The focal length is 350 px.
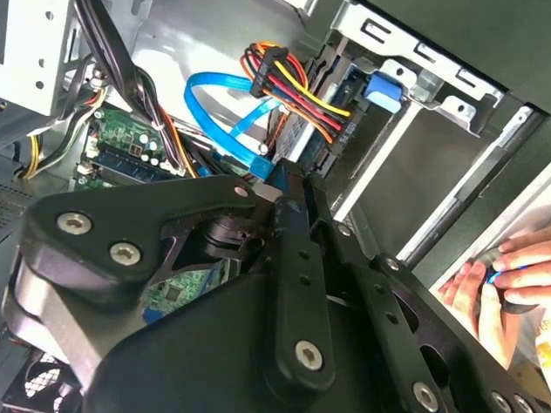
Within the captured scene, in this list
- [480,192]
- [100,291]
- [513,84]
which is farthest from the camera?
[480,192]

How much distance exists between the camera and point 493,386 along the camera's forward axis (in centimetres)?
8.1

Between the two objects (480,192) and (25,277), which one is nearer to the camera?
(25,277)

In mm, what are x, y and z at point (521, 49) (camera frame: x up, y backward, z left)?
(63, -136, -98)

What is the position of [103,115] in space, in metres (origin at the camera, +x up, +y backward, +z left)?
(0.080, -0.300, 0.151)

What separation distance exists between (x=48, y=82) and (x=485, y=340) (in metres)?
0.463

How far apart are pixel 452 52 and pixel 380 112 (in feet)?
0.131

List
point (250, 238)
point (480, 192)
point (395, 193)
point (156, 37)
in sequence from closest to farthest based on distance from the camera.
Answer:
1. point (250, 238)
2. point (480, 192)
3. point (395, 193)
4. point (156, 37)

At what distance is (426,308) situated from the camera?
103 mm

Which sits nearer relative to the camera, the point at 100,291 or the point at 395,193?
the point at 100,291

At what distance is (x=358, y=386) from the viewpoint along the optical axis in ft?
0.226

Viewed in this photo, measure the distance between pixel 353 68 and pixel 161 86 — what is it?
0.202m

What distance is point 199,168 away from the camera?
0.288m

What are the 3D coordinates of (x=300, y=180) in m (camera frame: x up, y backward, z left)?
(0.010, -0.140, -0.010)

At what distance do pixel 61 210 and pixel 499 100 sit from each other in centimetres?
17.1

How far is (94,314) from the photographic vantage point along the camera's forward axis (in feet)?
0.214

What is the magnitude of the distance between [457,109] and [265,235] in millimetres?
115

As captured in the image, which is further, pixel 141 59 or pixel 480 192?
pixel 141 59

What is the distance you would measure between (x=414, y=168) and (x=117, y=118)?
25.2 centimetres

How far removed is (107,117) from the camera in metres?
0.303

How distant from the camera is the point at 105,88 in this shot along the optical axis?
0.898ft

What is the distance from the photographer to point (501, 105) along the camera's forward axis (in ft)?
0.493

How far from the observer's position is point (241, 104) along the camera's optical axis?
31.6 cm
